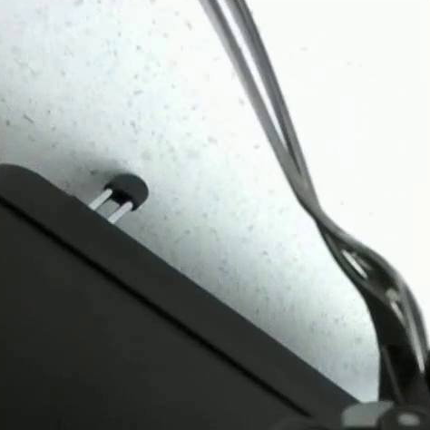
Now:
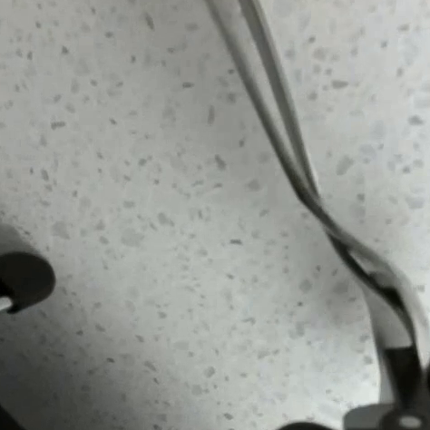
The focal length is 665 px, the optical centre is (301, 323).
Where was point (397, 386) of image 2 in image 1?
on the gripper
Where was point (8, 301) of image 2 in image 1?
[130, 204]
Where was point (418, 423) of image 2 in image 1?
on the gripper
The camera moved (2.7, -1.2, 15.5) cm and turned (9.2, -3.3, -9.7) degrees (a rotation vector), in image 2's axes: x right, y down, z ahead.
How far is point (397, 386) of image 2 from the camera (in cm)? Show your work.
Same point in image 1: it moves with the camera, so can't triangulate
Depth ~ 14.8 cm
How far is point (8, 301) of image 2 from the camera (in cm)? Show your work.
Same point in image 1: (130, 204)
Lens distortion: small
Without the rotation = (130, 204) rotated by (-9.2, 3.3, 9.7) degrees = (186, 289)
Parallax in x = 186 - 8 = 178 px
Pixels from centre = 186 - 301 = -115 px
Depth = (focal length * move right - pixels from centre * move ahead) / parallax = (665 * 2.7 - (-115) * 15.5) / 178 = (1795.5 - (-1782.5)) / 178 = 3578 / 178 = 20.1 cm
